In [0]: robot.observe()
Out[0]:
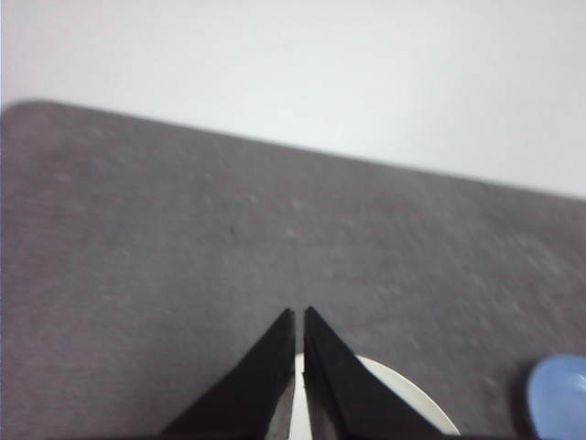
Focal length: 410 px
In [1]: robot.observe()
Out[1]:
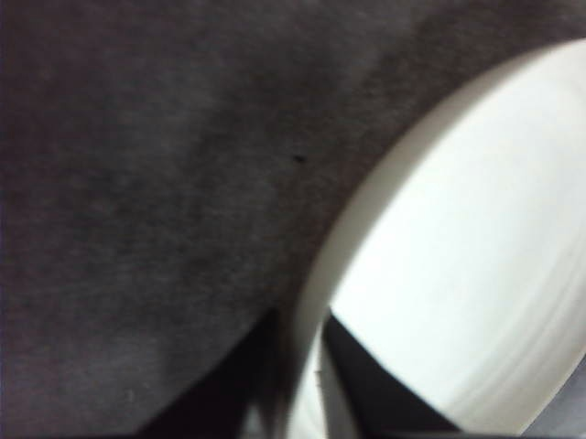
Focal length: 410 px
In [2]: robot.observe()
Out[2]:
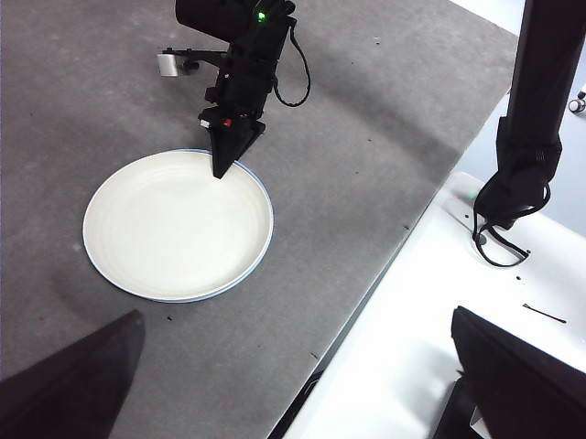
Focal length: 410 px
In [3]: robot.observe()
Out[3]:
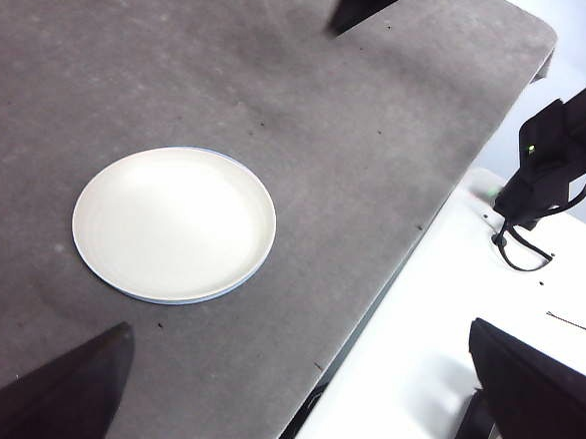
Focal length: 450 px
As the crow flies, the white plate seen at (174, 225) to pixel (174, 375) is 16.3 cm.
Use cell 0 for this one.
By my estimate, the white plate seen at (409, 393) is 37.8 cm from the camera.
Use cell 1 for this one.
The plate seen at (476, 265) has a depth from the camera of 16.6 cm.
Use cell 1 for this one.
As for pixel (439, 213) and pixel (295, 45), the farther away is pixel (439, 213).
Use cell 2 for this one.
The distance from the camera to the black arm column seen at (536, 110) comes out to 46.5 cm.
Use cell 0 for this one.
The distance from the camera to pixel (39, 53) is 61.4 cm.
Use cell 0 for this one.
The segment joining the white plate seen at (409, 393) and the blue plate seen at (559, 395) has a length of 17.8 cm.
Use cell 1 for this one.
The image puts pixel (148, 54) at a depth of 8.5 cm.
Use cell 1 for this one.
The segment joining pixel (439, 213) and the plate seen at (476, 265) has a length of 3.8 cm.
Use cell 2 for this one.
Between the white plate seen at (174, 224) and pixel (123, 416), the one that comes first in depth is pixel (123, 416).
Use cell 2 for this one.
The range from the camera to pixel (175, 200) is 51.9 cm.
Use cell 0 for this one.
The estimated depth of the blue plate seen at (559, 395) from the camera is 42.9 cm.
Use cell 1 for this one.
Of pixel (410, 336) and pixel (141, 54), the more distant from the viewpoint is pixel (410, 336).
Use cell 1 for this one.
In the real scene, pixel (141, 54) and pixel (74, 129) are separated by 2.0 cm, point to point.
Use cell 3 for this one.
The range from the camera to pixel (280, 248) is 51.3 cm.
